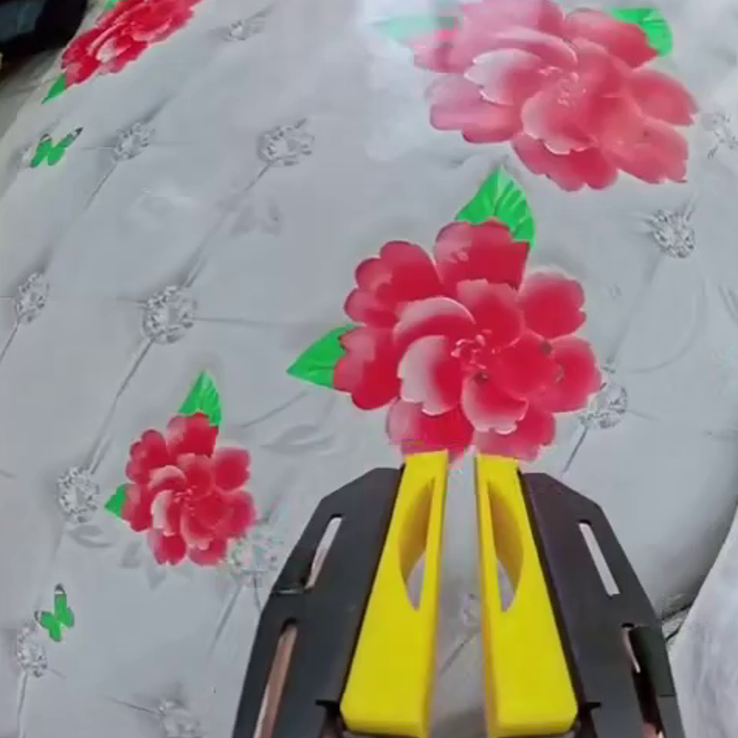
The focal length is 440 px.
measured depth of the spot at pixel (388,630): 2.6in
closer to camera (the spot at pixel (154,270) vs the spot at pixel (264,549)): The spot at pixel (264,549)
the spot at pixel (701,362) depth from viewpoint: 7.6in
